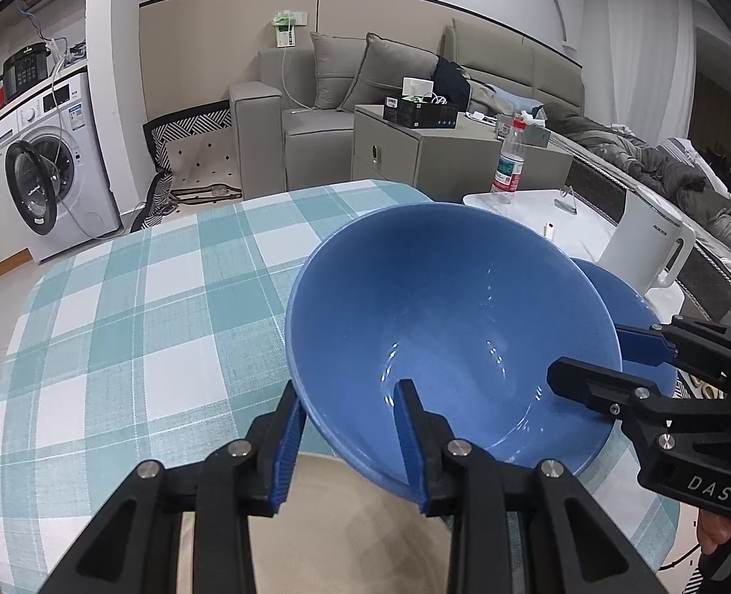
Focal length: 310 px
Can you see the large blue bowl? Reply YES or NO. Answer: YES.
How far from the camera would you say the surface at (x=342, y=482) is? Give it in m. Leave out the unit. Answer: 0.166
Need depth of the surface at (x=207, y=474) from the camera. Give it in m. Leave out the unit. Answer: 0.061
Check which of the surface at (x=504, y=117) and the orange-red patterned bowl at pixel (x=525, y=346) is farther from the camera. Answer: Not in view.
Where in the image do you see a checked tablecloth, and how far from the camera (in m)? Answer: (x=150, y=325), 0.267 m
